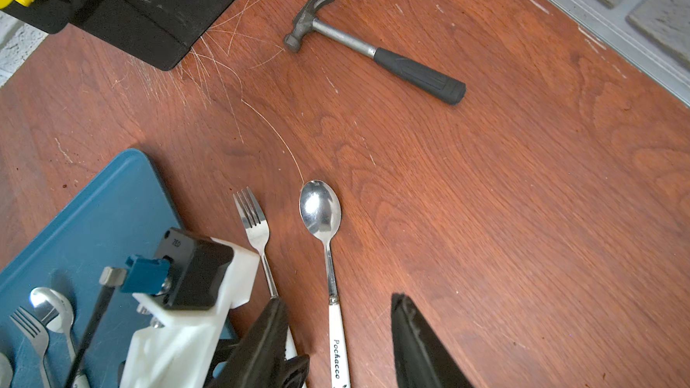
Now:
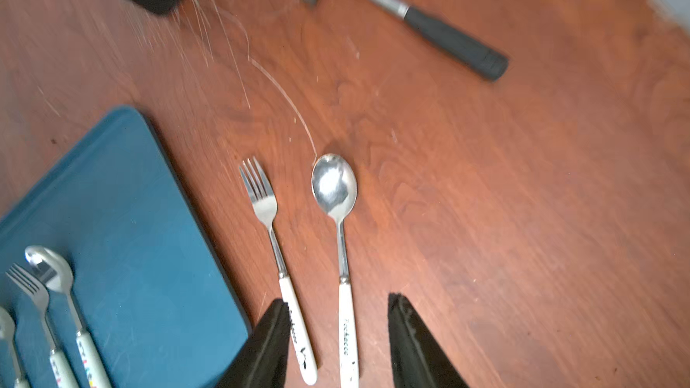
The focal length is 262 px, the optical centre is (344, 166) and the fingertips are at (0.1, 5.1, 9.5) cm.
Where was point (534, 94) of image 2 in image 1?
[491, 114]
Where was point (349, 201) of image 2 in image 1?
[335, 223]
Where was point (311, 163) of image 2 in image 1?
[299, 190]
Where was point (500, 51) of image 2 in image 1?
[457, 79]
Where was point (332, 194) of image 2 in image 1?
[318, 217]
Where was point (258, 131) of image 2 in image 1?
[250, 164]
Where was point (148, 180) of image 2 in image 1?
[148, 215]
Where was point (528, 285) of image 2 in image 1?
[508, 293]
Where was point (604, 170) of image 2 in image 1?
[563, 177]
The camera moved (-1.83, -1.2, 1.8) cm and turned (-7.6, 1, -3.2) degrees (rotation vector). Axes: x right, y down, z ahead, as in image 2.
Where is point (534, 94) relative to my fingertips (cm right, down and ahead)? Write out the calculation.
Match in image 1: (491, 114)
Lens distortion: small
Corrected for the turn = (491, 114) rotated by (7.6, -1, 3.2) degrees = (494, 86)
Parallax in x = 494 - 534 = -40 px
Pixels from centre = 494 - 344 = 150 px
Depth = (focal length * move right - pixels from centre * move ahead) / parallax = (262 * (-1.83) - 150 * 1.8) / (-40) = (-479.46 - 270) / (-40) = -749.46 / (-40) = 18.7 cm
Right of the camera ~ 13.7 cm
Down from the camera ~ -4.8 cm
From the fingertips = (right, down, depth) - fingertips = (13.7, -4.8, 18.7) - (0.1, 5.1, 9.5) = (13.6, -9.9, 9.2) cm
Is that point where the fingertips would close? no
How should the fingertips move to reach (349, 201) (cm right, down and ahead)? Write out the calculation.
Match in image 1: (335, 223)
Lens distortion: small
Corrected for the turn = (335, 223) rotated by (7.6, -1, 3.2) degrees = (328, 187)
Parallax in x = 328 - 349 = -21 px
Pixels from centre = 328 - 344 = -16 px
Depth = (focal length * move right - pixels from centre * move ahead) / parallax = (262 * (-1.83) - (-16) * 1.8) / (-21) = (-479.46 - (-28.8)) / (-21) = -450.66 / (-21) = 21.5 cm
Right of the camera ~ 0.5 cm
Down from the camera ~ 2.7 cm
From the fingertips = (right, down, depth) - fingertips = (0.5, 2.7, 21.5) - (0.1, 5.1, 9.5) = (0.4, -2.4, 12.0) cm
Is that point where the fingertips would close? no
